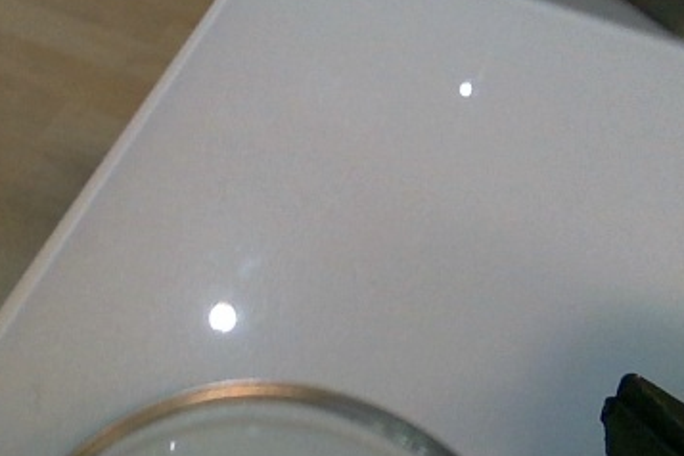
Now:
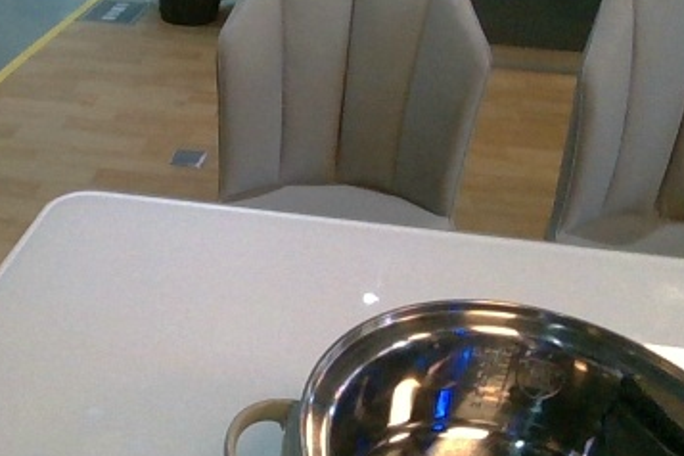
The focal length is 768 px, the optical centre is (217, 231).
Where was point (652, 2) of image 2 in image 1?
out of view
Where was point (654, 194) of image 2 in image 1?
out of view
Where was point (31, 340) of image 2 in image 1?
[250, 138]
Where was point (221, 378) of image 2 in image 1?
[512, 248]
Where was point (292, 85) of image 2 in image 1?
out of view
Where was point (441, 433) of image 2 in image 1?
out of view
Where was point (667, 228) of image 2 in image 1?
out of view
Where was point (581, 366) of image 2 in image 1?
out of view
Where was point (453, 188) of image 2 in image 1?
out of view
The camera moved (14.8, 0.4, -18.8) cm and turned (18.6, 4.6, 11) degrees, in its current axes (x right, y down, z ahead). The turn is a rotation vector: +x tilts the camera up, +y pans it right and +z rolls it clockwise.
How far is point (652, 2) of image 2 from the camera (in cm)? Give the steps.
In image 1: out of view, so can't triangulate
Depth by eye ≈ 129.1 cm
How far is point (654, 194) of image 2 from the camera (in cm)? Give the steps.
In image 1: out of view, so can't triangulate
Depth by eye ≈ 144.0 cm
